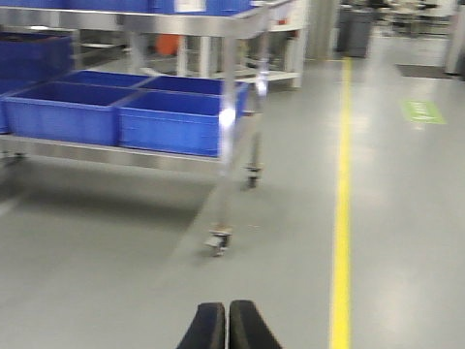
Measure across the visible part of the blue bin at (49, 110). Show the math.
True span ≈ 46.7 cm
Edges: (7, 106), (116, 117)
Apparent span = √((116 − 7)² + (117 − 106)²) = 110 px
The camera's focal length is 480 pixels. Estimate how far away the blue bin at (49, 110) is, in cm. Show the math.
Distance = focal length × true span / apparent span = 480 × 46.7 / 110 = 203.8 cm
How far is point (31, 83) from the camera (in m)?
2.236
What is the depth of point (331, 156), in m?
3.032
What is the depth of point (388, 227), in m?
2.200
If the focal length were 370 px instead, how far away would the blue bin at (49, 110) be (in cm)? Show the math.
Distance = focal length × true span / apparent span = 370 × 46.7 / 110 = 157.1 cm
